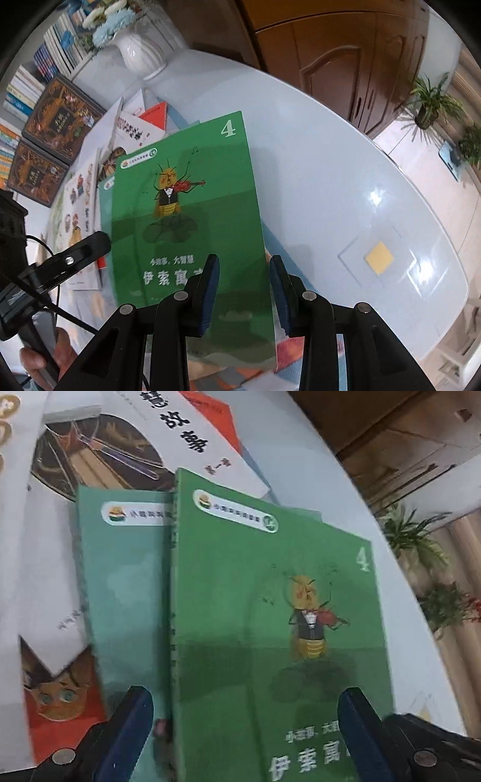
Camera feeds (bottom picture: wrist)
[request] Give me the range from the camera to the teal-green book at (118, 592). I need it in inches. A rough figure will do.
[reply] roughly 5 inches
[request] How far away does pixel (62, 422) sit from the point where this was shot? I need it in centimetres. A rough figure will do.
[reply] roughly 15 centimetres
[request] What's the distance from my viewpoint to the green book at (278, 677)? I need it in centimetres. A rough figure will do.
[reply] roughly 16 centimetres
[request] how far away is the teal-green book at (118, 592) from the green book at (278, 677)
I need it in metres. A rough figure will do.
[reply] roughly 0.09 metres
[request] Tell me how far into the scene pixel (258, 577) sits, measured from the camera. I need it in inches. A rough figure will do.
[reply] roughly 7 inches
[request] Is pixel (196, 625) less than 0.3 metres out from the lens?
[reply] yes
